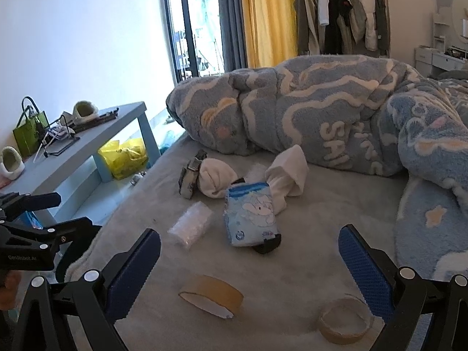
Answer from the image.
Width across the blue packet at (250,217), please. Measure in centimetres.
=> 5.8 cm
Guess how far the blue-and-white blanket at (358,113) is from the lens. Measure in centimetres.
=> 38.4 cm
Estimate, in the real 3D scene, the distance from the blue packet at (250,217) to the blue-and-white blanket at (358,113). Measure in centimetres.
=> 29.7 cm
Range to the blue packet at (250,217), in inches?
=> 9.7 in
